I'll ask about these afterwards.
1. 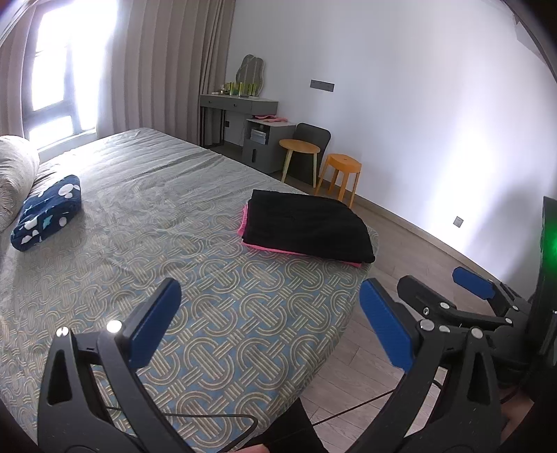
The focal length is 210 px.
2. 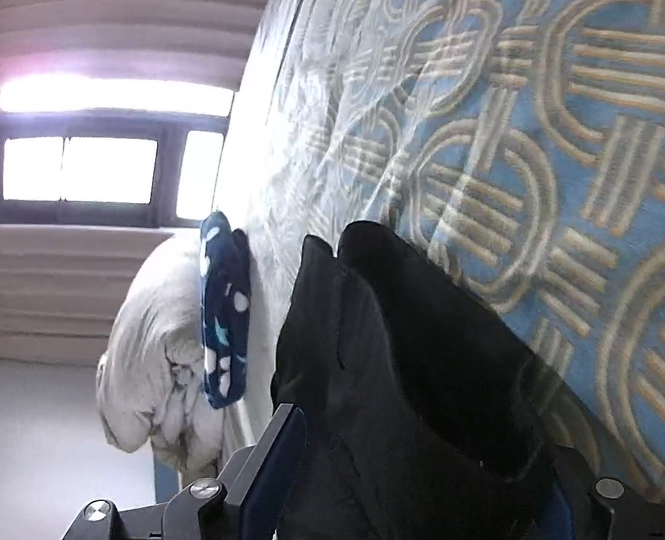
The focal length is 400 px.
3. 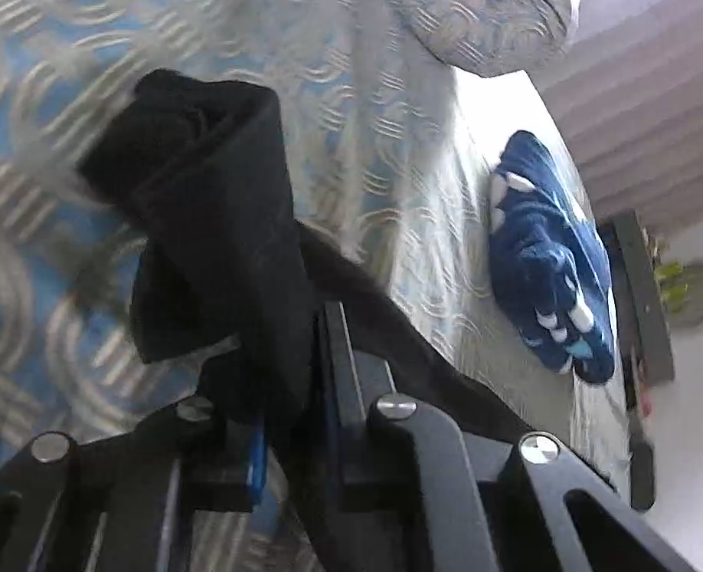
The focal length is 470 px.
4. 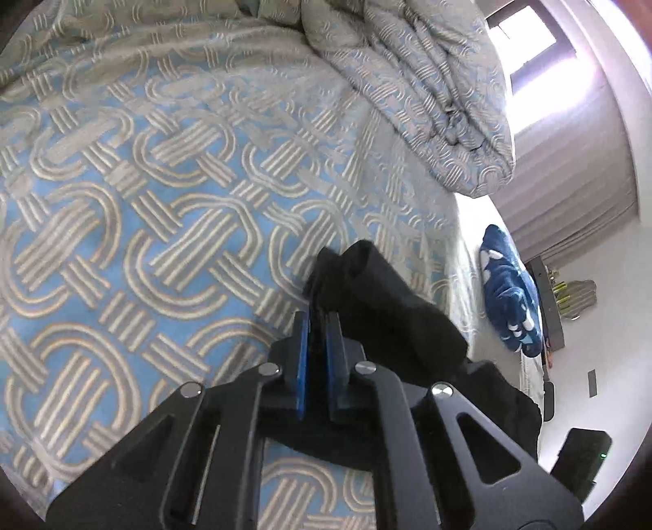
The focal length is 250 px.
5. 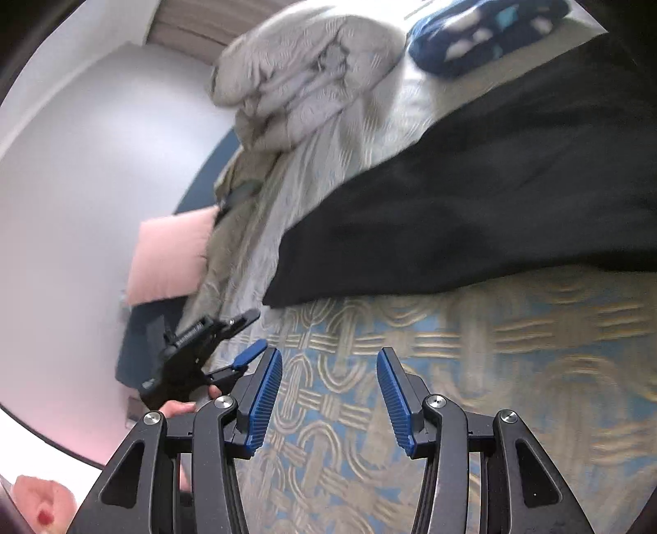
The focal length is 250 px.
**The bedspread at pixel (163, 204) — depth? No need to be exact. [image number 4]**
12 centimeters

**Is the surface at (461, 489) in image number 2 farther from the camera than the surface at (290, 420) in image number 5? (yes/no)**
no

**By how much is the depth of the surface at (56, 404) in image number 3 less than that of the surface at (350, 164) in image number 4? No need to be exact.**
13 centimeters

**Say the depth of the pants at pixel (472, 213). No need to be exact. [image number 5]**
15 centimeters

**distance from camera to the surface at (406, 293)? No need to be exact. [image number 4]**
14 centimeters

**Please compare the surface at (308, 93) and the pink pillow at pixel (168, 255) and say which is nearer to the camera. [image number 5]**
the surface at (308, 93)

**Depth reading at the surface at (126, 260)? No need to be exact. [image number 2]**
221 centimeters

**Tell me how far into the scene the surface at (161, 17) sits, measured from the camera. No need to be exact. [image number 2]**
169 centimeters

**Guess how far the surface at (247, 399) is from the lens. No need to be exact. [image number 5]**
8 centimeters

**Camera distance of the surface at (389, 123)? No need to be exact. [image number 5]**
32 centimeters

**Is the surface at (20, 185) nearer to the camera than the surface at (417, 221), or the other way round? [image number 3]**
the surface at (20, 185)

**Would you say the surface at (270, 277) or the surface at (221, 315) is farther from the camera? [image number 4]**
the surface at (270, 277)

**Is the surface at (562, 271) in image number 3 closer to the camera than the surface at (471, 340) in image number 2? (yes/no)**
no

